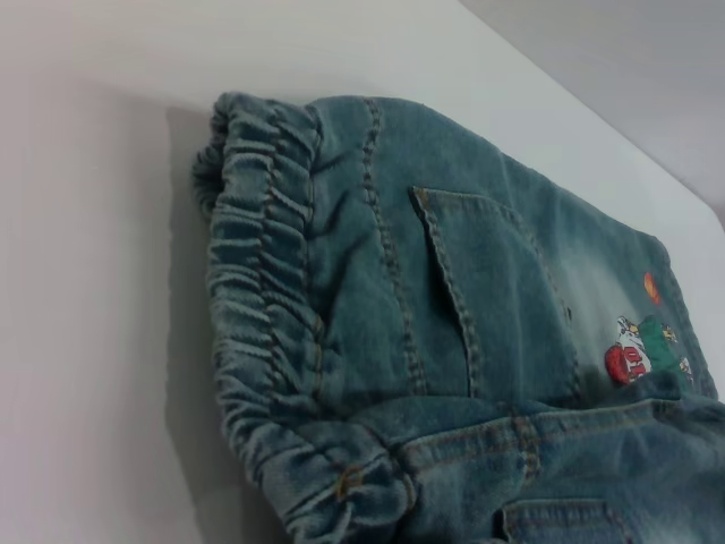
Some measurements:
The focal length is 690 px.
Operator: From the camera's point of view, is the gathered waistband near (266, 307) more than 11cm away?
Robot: Yes.
